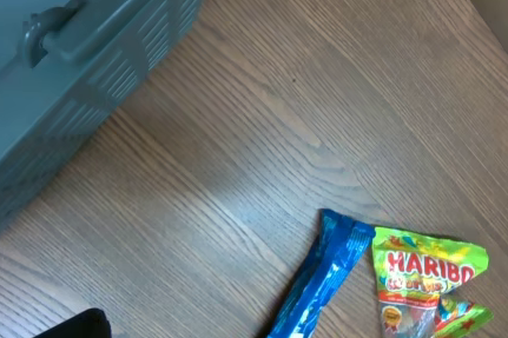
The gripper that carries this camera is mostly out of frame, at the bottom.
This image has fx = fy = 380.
**Question:** How far should the end effector advance along its axis to be level with the blue packet at pixel (345, 236)?
A: 0.261 meters
B: 0.137 meters
**Answer:** A

**Question:** To grab the blue packet at pixel (345, 236), do I steer left or right?
A: left
B: right
**Answer:** B

